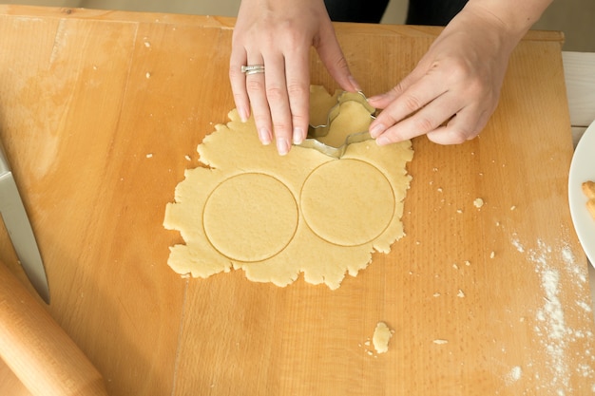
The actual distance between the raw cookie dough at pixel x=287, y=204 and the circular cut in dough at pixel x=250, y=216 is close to 33 millimeters.
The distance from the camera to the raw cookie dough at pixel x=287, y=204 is 670 millimeters.
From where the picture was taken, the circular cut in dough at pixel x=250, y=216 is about 666 millimeters away.
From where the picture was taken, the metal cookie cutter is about 687 millimeters away.
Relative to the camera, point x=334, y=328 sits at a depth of 628 millimeters.
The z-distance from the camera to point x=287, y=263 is 648 millimeters.
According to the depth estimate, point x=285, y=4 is 661 millimeters from the camera.
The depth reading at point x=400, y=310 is 634 millimeters.
